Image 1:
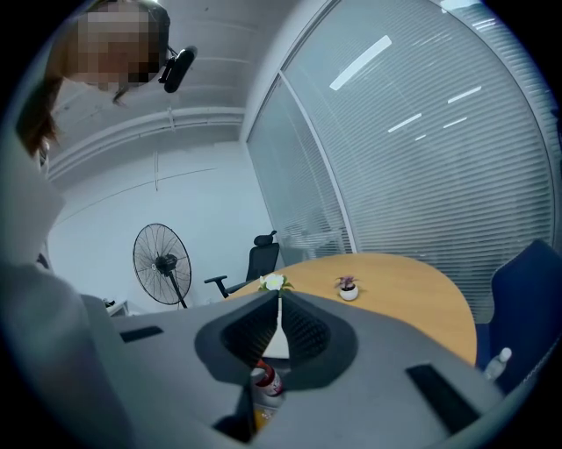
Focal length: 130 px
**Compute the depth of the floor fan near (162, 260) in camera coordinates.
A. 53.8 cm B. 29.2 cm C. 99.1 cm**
C

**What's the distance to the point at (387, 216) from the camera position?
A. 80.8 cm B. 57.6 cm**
B

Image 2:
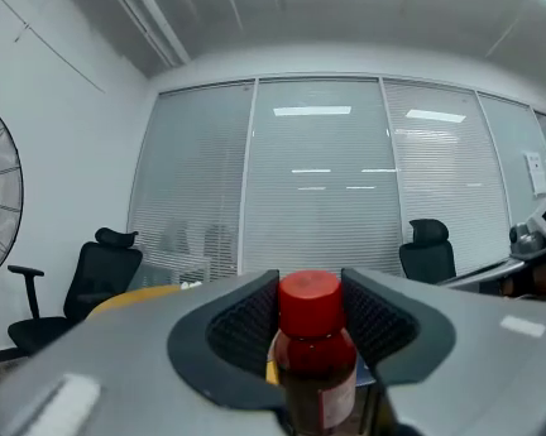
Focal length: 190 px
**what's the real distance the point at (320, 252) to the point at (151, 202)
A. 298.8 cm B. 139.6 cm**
B

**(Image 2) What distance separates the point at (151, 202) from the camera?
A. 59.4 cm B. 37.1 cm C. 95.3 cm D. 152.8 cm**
D

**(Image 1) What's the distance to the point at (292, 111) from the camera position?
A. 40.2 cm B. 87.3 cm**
B

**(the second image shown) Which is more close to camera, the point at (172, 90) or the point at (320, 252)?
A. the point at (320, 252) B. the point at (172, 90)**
A

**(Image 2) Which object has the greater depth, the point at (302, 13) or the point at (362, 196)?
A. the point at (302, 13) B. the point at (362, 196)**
A

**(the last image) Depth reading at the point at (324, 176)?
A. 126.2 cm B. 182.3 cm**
A

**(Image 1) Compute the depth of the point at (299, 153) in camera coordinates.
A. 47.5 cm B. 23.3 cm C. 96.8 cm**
C

